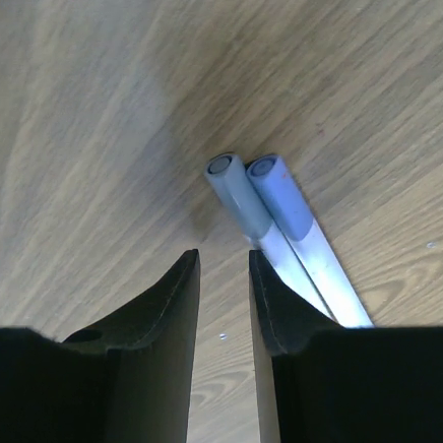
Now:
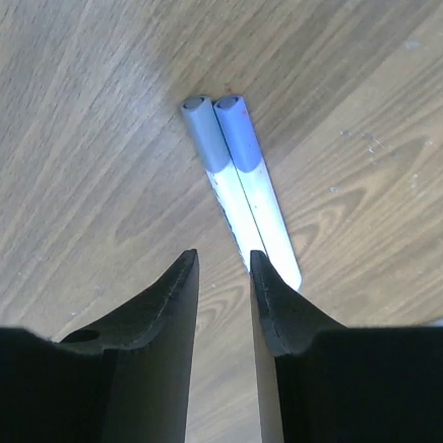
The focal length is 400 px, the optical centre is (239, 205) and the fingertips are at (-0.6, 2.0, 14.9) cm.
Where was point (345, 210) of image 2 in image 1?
[441, 267]
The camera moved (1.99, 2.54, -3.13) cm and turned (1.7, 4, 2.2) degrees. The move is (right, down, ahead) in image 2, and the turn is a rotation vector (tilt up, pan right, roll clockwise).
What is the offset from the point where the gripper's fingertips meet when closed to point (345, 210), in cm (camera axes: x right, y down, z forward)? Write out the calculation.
In image 1: (441, 267)
Lens distortion: small
Corrected for the turn = (441, 267) rotated by (-1.7, -4, -2.2) degrees = (410, 270)
Disparity in x = 410 − 345 = 65 px
Pixels from centre = 410 − 239 = 171 px
Depth = (focal length × move right − pixels from centre × move ahead) ÷ disparity = (400 × 1.99 − 171 × (-3.13)) ÷ 65 = (796 − (-535.23)) ÷ 65 = 1331.23 ÷ 65 = 20.5 cm
Right of the camera = (x − centre x) × depth ÷ focal length = (345 − 239) × 20.5 ÷ 400 = 5.4 cm
Down from the camera = (y − centre y) × depth ÷ focal length = (210 − 205) × 20.5 ÷ 400 = 0.3 cm
Offset = (right, down, depth) − fingertips = (5.4, 0.3, 20.5) − (-0.6, 2.0, 14.9) = (6.0, -1.7, 5.6) cm
Between the fingers? no
